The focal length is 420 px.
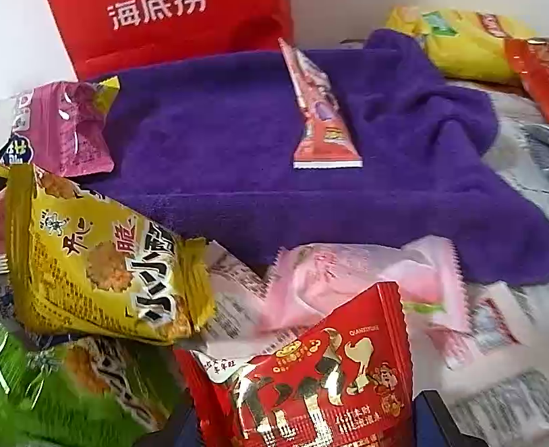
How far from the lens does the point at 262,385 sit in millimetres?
99

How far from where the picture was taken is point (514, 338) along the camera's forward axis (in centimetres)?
13.7

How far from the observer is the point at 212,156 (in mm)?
270

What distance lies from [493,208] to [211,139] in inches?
7.67

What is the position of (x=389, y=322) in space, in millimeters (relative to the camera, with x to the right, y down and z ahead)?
(30, 26, 104)

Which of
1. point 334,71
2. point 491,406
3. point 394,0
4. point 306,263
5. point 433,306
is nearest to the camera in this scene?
point 491,406

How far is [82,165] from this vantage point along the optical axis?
0.269 m

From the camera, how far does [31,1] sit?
16.96 inches

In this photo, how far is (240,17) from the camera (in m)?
0.347

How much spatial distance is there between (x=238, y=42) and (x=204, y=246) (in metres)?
0.258

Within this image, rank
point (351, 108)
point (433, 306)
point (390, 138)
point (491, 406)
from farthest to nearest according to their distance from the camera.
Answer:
point (351, 108)
point (390, 138)
point (433, 306)
point (491, 406)

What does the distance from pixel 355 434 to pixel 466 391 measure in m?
0.055

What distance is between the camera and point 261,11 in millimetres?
343

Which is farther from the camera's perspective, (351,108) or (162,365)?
(351,108)

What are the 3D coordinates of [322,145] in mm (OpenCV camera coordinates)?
(28, -48, 248)

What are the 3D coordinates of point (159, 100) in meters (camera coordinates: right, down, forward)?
(-0.102, -0.111, 0.349)

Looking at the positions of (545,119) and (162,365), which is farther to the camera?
(545,119)

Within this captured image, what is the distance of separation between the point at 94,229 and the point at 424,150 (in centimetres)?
17.8

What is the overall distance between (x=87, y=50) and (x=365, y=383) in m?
0.417

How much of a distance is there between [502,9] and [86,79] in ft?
1.576

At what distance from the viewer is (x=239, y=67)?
336mm

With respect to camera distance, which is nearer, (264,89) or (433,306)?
(433,306)

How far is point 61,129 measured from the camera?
27.2 cm
